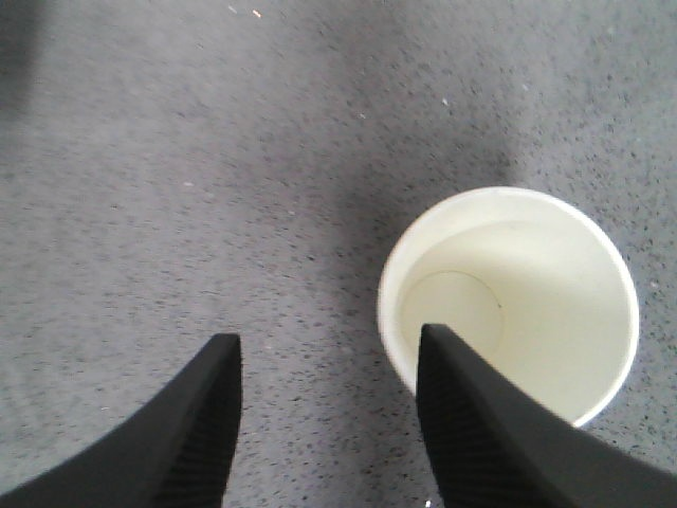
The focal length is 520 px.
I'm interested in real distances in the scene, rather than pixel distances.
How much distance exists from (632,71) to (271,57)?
22.9cm

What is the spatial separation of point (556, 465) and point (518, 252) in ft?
0.544

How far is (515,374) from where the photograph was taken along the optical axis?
245 mm

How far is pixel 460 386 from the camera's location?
0.091 meters

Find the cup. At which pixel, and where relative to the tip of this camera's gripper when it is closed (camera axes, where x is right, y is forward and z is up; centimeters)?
(509, 302), offset (9.4, 15.2, -0.7)

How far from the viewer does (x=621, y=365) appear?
6.97 inches

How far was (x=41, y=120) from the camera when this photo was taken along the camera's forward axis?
351mm

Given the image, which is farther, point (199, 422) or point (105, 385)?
point (105, 385)

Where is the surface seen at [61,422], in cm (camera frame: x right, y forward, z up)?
(-15.3, 30.2, -11.1)

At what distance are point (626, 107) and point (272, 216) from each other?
0.748 feet

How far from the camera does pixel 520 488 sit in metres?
0.066

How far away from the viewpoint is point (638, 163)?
31.5 cm

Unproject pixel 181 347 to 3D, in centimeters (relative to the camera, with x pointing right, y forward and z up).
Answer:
(-8.6, 30.7, -6.9)

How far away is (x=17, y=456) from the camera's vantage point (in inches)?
11.80

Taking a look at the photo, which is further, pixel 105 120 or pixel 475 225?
pixel 105 120

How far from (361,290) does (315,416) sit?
7.5 cm

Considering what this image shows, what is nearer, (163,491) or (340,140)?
(163,491)

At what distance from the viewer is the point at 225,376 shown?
0.100 meters
